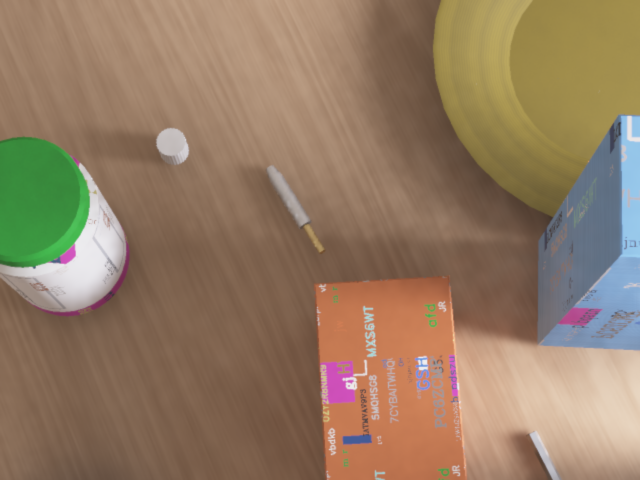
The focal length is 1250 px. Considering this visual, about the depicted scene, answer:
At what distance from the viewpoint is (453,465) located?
0.572m

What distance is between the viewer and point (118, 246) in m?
0.636

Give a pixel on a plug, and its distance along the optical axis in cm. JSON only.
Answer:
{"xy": [293, 205], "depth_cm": 67.4}

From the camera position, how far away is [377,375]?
1.913 feet

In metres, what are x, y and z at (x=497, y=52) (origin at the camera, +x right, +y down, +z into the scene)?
(0.099, -0.105, 0.697)

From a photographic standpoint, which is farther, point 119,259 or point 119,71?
point 119,71

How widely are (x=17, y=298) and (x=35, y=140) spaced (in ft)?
0.435

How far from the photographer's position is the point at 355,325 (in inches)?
23.19

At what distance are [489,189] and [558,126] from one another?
2.06 inches

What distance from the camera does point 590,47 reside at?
0.700 metres

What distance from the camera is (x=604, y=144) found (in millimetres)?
511

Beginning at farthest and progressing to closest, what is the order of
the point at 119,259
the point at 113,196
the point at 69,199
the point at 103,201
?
the point at 113,196 → the point at 119,259 → the point at 103,201 → the point at 69,199

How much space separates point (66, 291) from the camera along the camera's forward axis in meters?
0.611

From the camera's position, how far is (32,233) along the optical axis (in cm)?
55.6

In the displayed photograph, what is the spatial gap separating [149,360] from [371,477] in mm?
152

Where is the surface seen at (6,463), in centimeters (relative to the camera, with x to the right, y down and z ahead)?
(-16.3, 11.6, 64.8)

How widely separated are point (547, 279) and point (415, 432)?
0.118 metres

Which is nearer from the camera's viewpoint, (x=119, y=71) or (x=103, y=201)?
(x=103, y=201)
